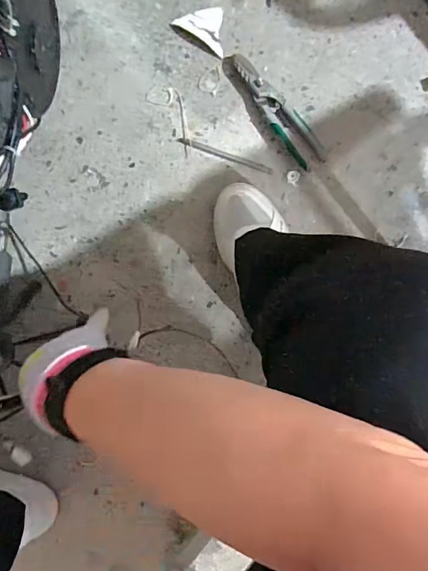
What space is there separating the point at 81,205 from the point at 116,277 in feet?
0.382

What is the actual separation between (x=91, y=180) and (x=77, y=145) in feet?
0.168

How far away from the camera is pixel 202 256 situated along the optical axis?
688 millimetres

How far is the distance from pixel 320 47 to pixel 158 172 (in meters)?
0.298

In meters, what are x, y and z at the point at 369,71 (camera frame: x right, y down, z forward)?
(0.230, -0.314, 0.673)

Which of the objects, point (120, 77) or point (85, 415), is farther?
point (120, 77)

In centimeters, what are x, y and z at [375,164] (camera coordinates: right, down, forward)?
(24.7, -18.4, 68.7)

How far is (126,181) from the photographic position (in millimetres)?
669

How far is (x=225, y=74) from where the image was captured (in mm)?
665

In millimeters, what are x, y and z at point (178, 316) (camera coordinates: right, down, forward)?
(-55, 50, 686)

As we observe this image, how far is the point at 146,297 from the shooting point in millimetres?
678

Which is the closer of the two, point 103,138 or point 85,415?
point 85,415

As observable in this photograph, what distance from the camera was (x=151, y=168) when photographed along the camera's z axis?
0.670 metres

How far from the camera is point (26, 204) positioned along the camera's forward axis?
0.651m

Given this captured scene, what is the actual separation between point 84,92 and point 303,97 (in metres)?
0.321

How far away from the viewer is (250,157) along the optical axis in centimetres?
67.8

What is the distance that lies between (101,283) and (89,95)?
0.269 meters

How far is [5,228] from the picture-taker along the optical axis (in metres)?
0.622

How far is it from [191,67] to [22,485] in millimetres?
678

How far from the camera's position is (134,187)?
26.41 inches

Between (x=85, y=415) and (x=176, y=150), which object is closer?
(x=85, y=415)
